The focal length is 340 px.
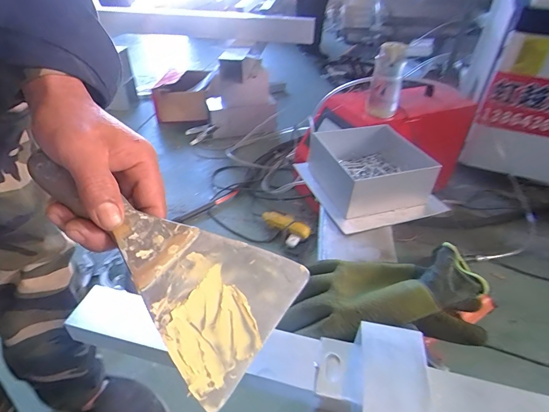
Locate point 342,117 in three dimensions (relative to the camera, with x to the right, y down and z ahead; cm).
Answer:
(20.9, -27.0, 104.9)

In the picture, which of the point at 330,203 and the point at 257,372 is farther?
the point at 330,203

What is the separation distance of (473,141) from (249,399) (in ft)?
3.69

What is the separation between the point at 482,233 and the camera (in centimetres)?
117.8

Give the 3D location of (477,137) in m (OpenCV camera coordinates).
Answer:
(0.713, -0.242, 1.204)

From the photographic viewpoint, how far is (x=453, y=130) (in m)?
1.31

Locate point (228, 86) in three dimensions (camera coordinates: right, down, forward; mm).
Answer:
(-214, -561, 1608)

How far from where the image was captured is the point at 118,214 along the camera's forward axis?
9.43 inches

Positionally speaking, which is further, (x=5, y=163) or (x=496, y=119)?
(x=496, y=119)

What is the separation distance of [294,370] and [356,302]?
90mm

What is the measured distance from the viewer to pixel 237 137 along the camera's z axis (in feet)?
5.08

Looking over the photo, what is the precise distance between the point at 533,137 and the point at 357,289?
3.718 feet

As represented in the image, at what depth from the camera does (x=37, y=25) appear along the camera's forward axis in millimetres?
251

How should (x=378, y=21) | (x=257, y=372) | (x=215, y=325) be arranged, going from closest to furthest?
(x=215, y=325) → (x=257, y=372) → (x=378, y=21)

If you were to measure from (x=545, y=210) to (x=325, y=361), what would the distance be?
1252 millimetres

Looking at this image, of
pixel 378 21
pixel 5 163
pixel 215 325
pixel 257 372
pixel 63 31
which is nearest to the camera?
pixel 215 325

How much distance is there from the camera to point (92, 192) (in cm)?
23.2

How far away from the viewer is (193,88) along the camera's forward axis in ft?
5.51

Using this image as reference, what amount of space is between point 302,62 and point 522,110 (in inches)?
63.56

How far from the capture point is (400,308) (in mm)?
334

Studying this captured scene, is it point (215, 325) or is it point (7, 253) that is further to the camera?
point (7, 253)

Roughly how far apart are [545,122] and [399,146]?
0.92 meters

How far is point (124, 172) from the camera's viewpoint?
259 mm
